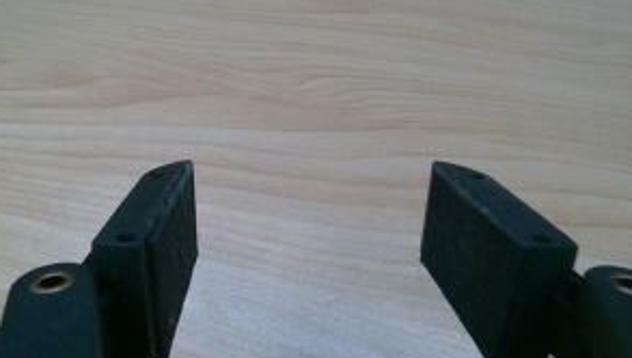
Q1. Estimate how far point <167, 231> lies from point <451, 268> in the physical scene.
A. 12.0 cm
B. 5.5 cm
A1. B

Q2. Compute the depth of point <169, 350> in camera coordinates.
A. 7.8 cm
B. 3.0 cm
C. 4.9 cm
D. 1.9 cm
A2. A

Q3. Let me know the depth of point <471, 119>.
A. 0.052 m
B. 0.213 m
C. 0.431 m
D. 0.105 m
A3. B

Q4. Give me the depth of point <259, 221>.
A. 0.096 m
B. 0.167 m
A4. B

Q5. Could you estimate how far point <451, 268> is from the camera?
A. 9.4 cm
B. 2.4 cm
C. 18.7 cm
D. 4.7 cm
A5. A

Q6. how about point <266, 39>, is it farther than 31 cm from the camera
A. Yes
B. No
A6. B

